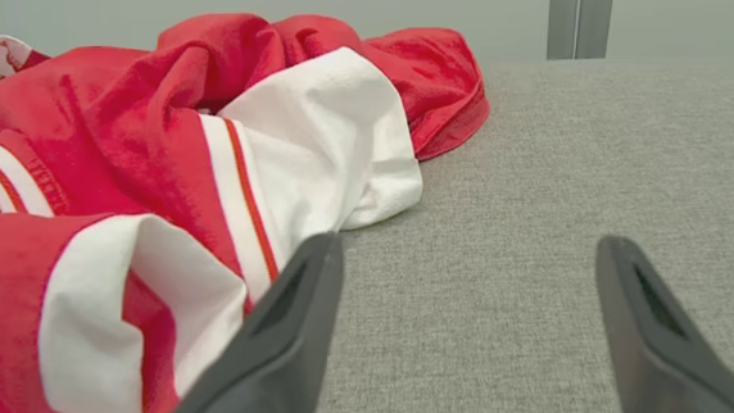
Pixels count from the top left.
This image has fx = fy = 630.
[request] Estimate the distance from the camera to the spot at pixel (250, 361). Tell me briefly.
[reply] Around 3.1 in.
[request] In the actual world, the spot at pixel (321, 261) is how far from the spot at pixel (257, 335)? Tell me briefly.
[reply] Approximately 0.7 in.
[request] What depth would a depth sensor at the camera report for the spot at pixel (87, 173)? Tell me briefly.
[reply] The spot at pixel (87, 173) sits about 11.0 in away.
